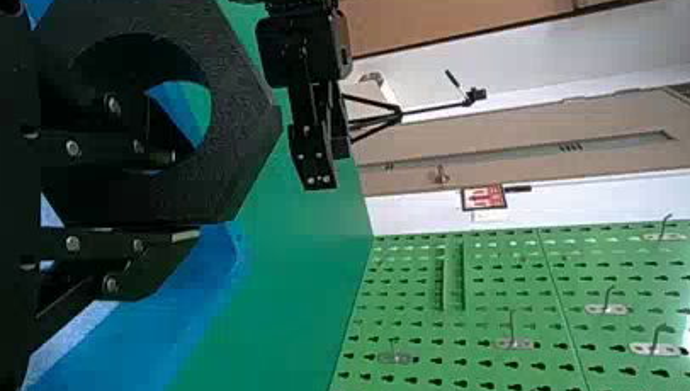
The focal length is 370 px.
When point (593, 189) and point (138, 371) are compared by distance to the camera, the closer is point (138, 371).
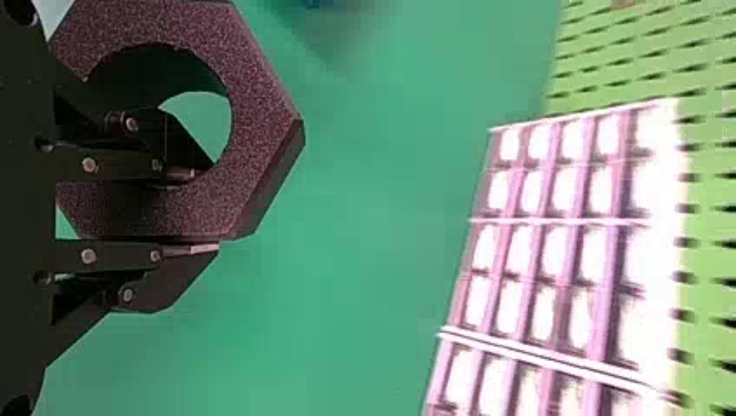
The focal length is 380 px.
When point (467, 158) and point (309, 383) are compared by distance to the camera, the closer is point (309, 383).
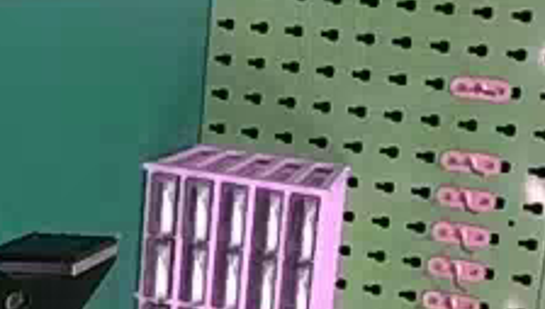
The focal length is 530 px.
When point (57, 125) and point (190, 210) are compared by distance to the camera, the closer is point (57, 125).
